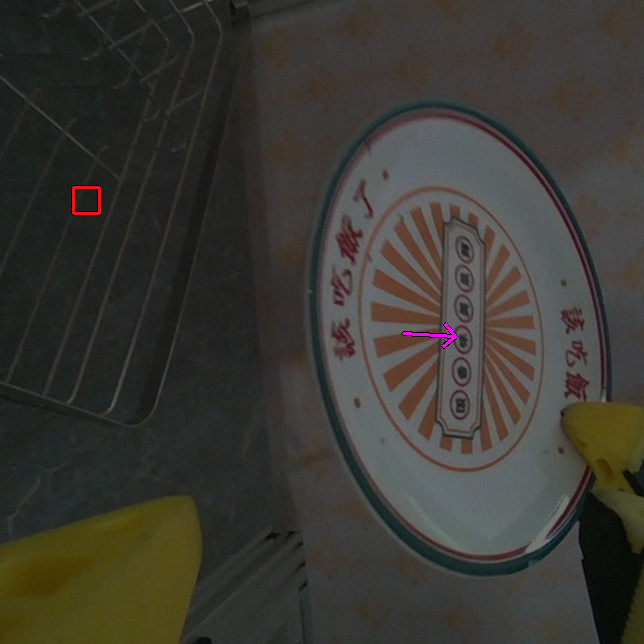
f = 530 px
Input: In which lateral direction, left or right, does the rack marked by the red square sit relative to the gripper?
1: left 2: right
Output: 1: left
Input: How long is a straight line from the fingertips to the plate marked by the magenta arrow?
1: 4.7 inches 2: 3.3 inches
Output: 1: 4.7 inches
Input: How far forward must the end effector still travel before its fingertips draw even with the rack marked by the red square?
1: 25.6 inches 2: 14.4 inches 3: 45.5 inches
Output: 2: 14.4 inches
